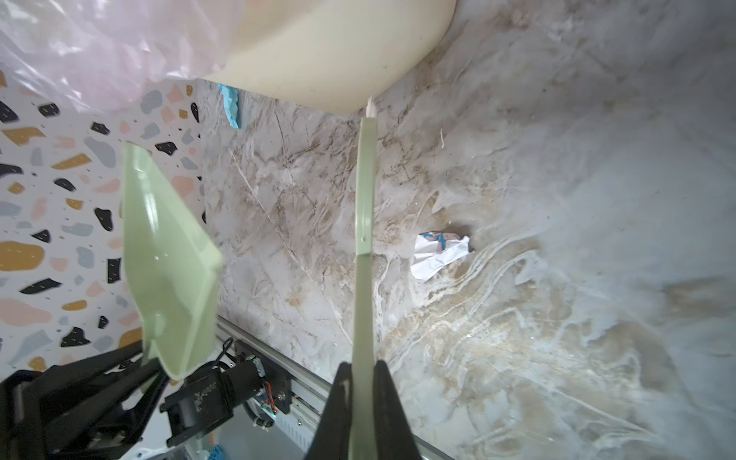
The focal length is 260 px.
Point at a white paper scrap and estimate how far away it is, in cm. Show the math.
Location: (441, 248)
Opposite edges: (411, 265), (457, 235)
Size in pixels = √((457 − 411)² + (265 − 235)²) = 55 px
Physical size ≈ 5.6 cm
Distance from the camera = focal length × physical size ÷ size in pixels = 260 × 5.6 ÷ 55 = 26.5 cm
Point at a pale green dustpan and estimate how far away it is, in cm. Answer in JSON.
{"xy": [154, 257], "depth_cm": 19.9}
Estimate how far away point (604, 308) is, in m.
0.186
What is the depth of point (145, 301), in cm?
20.0
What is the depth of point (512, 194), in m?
0.217
